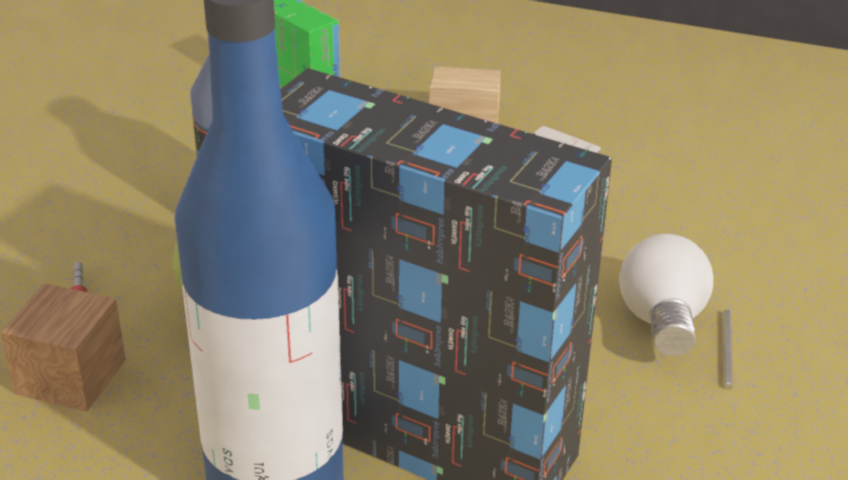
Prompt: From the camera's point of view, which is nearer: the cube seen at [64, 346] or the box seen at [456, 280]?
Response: the box

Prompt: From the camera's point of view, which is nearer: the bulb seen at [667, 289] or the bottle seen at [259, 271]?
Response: the bottle

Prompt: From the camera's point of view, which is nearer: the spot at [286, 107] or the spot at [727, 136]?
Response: the spot at [286, 107]

